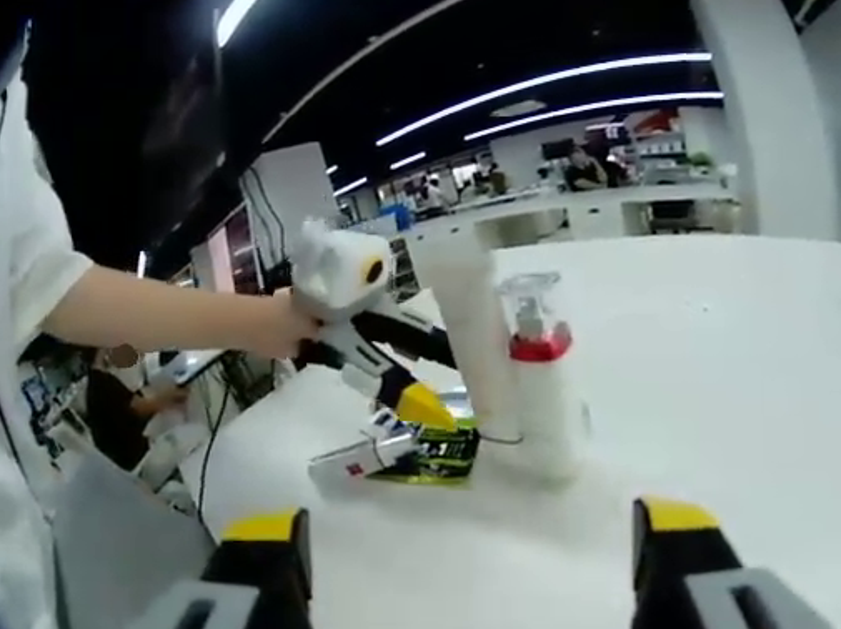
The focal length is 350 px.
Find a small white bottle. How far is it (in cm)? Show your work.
Position in the image: (552, 416)
Edges: (514, 381), (572, 375)
Apparent span = √((572 − 514)² + (381 − 375)²) = 58 px
Actual span ≈ 3.9 cm
Depth = focal length × actual span ÷ apparent span = 350 × 3.9 ÷ 58 = 23.5 cm
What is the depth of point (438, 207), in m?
4.874
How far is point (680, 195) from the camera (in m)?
1.870
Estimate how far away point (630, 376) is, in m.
0.367
